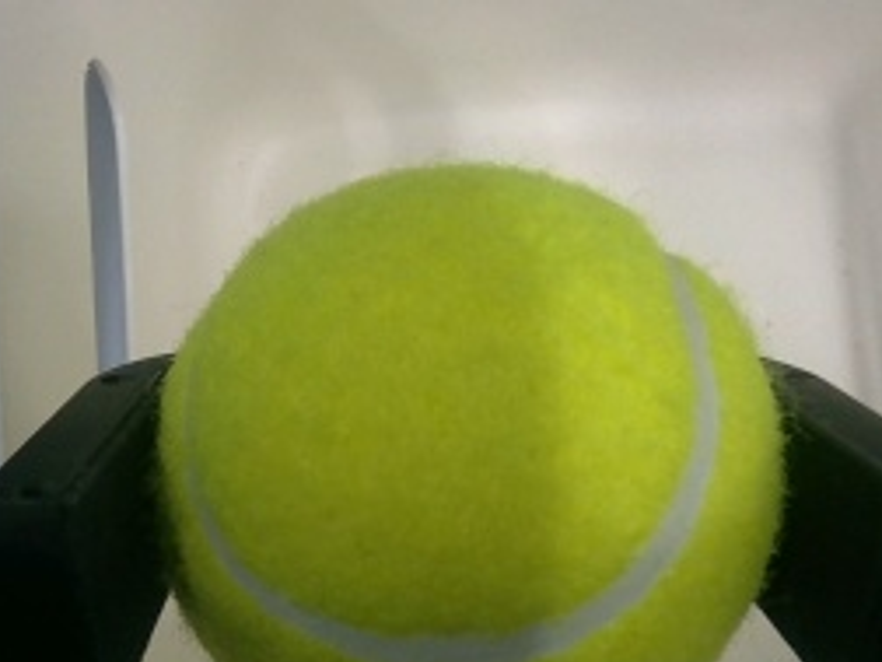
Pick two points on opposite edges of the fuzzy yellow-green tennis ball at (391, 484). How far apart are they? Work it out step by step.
Actual size ≈ 6.3 cm
Endpoints: (173, 512), (777, 436)
Size in pixels = sqrt((777 - 173)^2 + (512 - 436)^2) = 609 px
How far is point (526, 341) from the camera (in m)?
0.070
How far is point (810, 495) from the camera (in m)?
0.084
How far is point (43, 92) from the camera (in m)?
0.138
